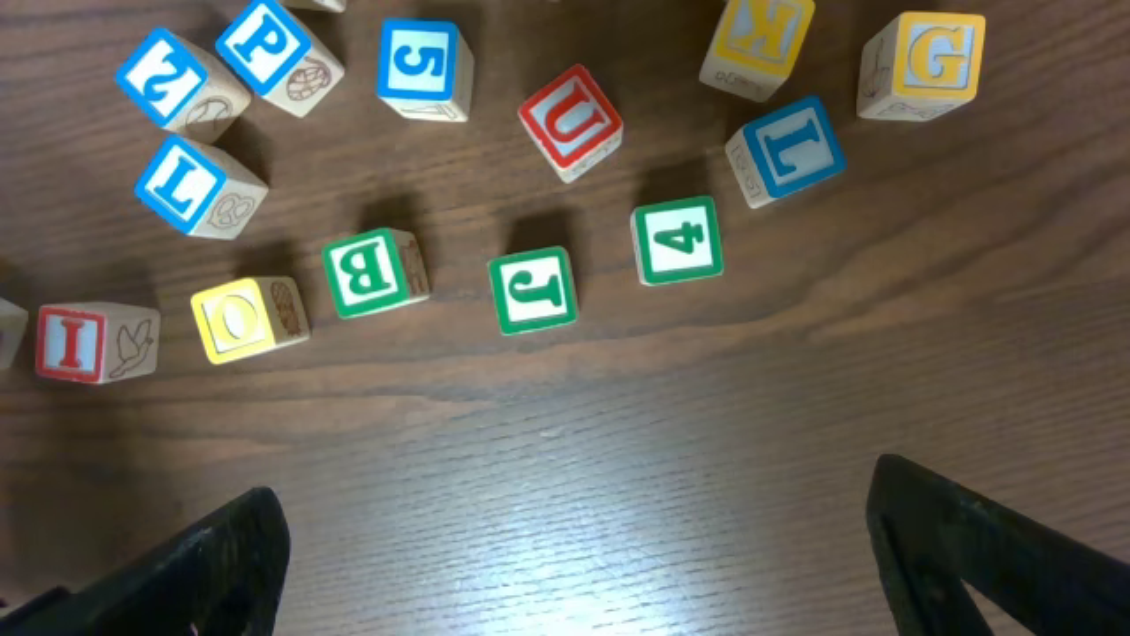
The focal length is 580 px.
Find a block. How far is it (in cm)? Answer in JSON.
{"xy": [571, 117], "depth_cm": 21.6}
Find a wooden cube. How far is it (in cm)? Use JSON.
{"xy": [99, 336], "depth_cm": 23.4}
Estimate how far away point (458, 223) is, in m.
0.251
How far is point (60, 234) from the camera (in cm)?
26.4
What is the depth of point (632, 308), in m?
0.249
